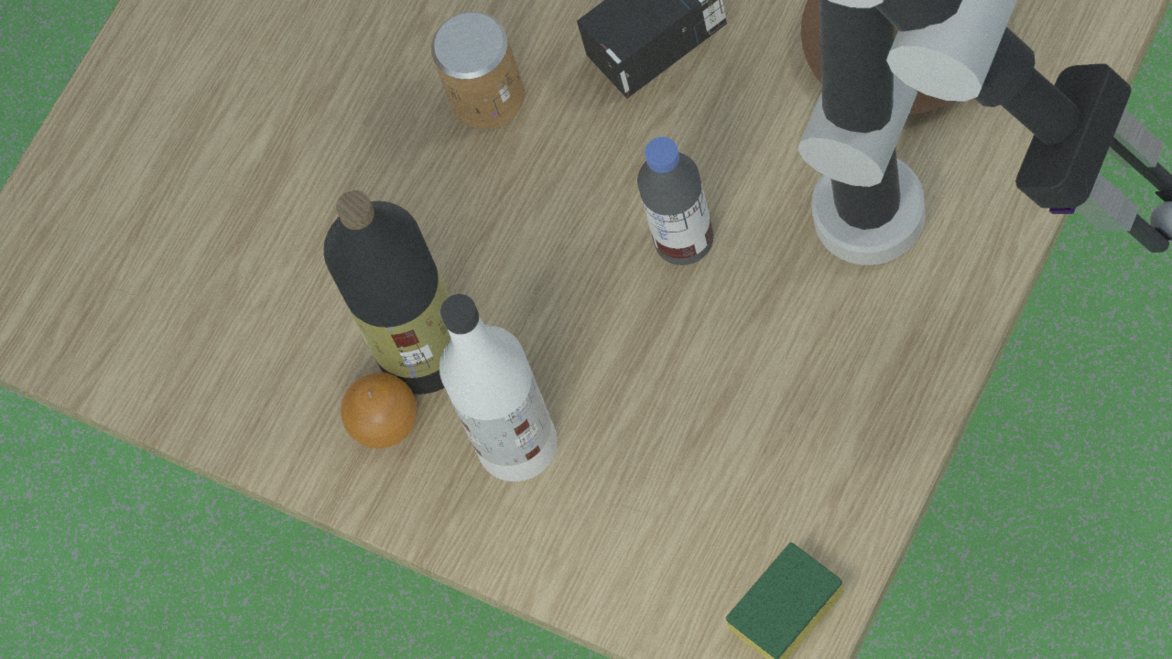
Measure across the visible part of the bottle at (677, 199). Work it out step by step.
Physical size ≈ 5.6 cm
Opposite edges: (643, 208), (703, 193)
Size in pixels = √((703 - 643)² + (208 - 193)²) = 62 px
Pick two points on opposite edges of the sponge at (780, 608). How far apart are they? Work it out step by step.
Physical size ≈ 9.7 cm
Opposite edges: (749, 646), (819, 563)
Size in pixels = √((819 - 749)² + (646 - 563)²) = 109 px
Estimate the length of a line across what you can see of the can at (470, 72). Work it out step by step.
Physical size ≈ 7.2 cm
Opposite edges: (442, 82), (514, 58)
Size in pixels = √((514 - 442)² + (82 - 58)²) = 76 px
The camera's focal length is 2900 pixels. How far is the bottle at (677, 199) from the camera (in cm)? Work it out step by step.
Distance = focal length · physical size / size in pixels = 2900 · 5.6 / 62 = 261.9 cm
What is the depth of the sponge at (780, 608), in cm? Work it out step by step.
Distance = focal length · physical size / size in pixels = 2900 · 9.7 / 109 = 258.1 cm
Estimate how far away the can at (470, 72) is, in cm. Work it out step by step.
Distance = focal length · physical size / size in pixels = 2900 · 7.2 / 76 = 274.7 cm
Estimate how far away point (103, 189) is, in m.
2.880
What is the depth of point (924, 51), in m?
2.300
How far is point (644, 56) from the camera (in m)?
2.796
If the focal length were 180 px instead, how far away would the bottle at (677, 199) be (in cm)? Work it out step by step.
Distance = focal length · physical size / size in pixels = 180 · 5.6 / 62 = 16.3 cm
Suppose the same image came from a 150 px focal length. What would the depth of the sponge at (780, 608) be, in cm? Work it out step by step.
Distance = focal length · physical size / size in pixels = 150 · 9.7 / 109 = 13.3 cm
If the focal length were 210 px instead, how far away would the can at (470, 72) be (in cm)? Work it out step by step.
Distance = focal length · physical size / size in pixels = 210 · 7.2 / 76 = 19.9 cm
